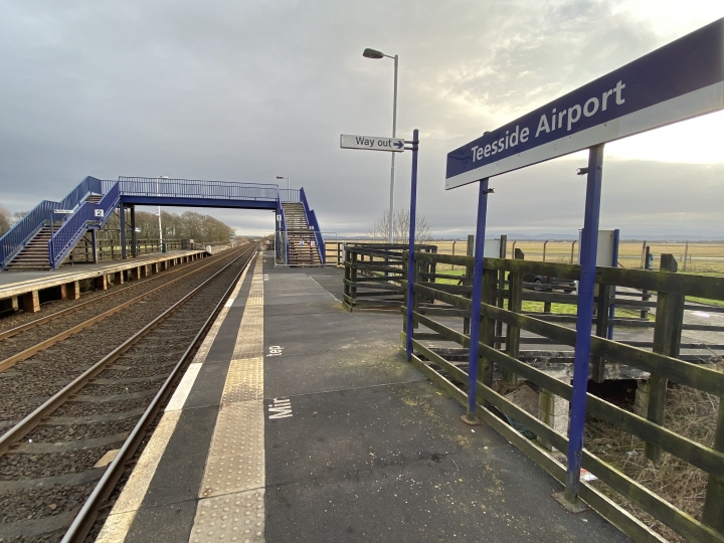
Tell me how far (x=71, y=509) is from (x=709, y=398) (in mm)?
6349

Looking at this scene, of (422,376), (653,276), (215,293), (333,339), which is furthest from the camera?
(215,293)

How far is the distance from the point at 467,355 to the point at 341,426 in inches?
99.5

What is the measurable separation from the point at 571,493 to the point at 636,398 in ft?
11.7

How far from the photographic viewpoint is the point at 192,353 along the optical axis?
590 centimetres

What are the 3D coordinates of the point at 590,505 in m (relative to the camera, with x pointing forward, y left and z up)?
(2.23, -1.38, -1.42)

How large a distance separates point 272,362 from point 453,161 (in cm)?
333

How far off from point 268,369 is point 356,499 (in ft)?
8.28

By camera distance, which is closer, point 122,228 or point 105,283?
point 105,283

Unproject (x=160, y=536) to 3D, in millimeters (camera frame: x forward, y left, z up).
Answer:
(1958, 1110, -1456)

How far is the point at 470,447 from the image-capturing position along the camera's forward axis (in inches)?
112

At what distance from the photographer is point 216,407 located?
347 cm

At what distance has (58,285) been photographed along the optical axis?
35.8ft

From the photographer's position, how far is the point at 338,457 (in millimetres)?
2701

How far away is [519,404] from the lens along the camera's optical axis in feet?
15.5

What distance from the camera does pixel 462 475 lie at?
2.52 metres

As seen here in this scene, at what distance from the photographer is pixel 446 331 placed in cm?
390

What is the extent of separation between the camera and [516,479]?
8.15ft

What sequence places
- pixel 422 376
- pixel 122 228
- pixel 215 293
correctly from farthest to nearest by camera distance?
pixel 122 228
pixel 215 293
pixel 422 376

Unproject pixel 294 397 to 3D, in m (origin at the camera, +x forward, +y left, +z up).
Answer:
(3.71, 0.70, -1.30)

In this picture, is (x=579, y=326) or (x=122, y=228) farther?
(x=122, y=228)

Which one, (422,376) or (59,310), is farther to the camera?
(59,310)

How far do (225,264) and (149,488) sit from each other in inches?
1037
